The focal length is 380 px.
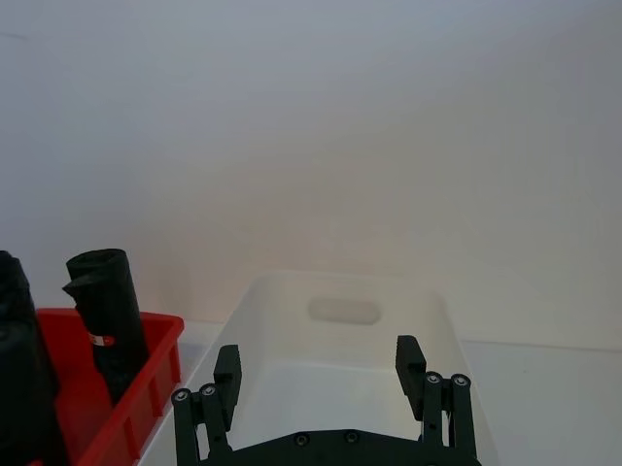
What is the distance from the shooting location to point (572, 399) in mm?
400

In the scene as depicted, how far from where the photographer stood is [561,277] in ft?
1.46

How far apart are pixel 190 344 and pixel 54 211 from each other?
0.24 m

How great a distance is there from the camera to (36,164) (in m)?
0.46

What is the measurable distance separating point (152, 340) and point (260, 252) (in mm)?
157

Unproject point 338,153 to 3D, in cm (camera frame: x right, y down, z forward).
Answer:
(3.2, -8.7, 41.8)

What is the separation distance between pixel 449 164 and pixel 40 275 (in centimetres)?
55.1

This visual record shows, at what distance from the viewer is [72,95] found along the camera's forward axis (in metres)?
0.42

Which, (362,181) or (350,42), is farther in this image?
(362,181)

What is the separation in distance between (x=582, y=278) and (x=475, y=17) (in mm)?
315

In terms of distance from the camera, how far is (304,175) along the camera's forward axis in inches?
16.99

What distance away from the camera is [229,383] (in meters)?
0.14

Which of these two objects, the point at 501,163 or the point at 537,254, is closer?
the point at 501,163

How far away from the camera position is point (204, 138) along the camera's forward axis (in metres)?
0.43

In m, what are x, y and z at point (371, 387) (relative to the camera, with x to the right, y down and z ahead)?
(0.065, 0.163, 0.402)

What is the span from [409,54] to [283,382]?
36.0 centimetres

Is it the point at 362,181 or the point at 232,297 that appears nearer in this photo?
the point at 362,181

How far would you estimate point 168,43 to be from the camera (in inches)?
15.51

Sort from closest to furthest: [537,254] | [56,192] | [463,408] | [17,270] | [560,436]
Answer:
[463,408]
[17,270]
[560,436]
[537,254]
[56,192]

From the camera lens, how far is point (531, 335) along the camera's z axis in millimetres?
481

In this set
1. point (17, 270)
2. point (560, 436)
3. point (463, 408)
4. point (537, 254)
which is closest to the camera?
point (463, 408)

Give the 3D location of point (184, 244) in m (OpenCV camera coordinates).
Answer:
(-0.158, 0.014, 0.482)

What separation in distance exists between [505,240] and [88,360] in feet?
1.61
